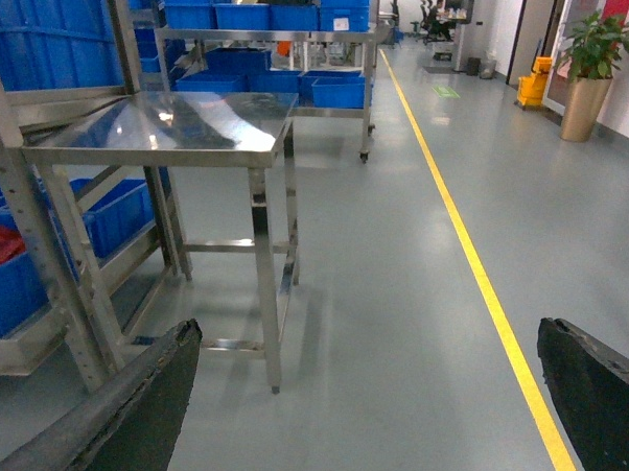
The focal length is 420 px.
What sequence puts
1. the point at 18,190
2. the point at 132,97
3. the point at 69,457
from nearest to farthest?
the point at 69,457, the point at 18,190, the point at 132,97

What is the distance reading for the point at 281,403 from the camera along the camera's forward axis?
49.79 inches

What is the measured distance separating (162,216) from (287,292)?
606 mm

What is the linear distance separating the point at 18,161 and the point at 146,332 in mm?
817

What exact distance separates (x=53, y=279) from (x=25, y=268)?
0.098 metres

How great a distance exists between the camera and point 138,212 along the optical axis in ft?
5.553

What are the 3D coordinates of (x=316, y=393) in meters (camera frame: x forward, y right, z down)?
(1.298, 0.005, 0.494)

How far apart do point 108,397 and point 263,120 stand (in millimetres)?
1103

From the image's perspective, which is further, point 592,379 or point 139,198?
point 139,198

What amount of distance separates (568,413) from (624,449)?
1.4 cm

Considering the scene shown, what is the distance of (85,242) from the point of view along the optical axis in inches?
42.12

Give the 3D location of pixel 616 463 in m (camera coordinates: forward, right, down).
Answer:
(0.075, 0.056, 0.042)

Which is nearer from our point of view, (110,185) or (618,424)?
(618,424)

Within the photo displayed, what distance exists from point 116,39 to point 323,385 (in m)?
1.286

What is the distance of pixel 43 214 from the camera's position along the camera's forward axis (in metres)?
0.992

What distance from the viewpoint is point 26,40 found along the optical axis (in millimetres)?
1121

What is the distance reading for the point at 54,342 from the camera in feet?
3.674

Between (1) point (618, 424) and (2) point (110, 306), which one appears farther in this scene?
(2) point (110, 306)

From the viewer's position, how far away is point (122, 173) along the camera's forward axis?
124.3 centimetres

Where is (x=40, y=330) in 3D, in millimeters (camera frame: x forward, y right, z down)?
(1069, -688, 240)

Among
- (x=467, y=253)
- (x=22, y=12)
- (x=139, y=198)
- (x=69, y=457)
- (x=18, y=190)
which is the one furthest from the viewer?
(x=467, y=253)

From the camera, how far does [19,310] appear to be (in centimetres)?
107.9

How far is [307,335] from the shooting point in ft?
5.011
